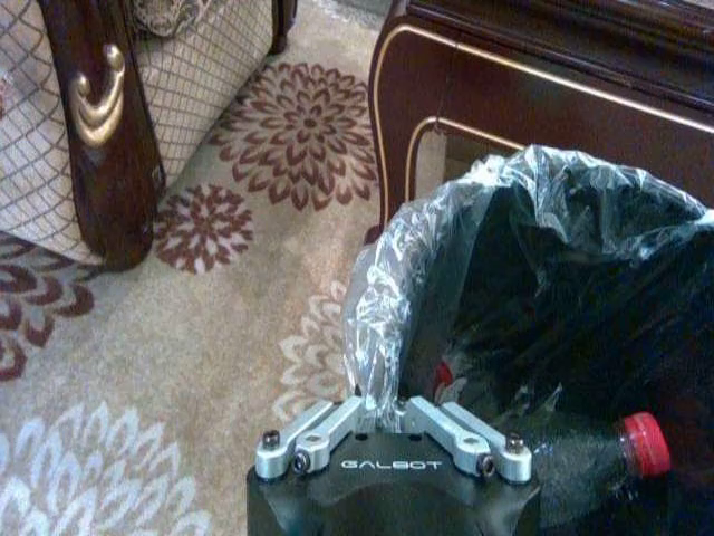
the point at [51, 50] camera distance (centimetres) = 48.7
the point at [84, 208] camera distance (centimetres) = 58.3
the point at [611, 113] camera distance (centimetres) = 52.3
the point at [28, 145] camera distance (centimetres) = 52.7
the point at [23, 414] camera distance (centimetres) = 55.9
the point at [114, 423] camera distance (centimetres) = 57.3
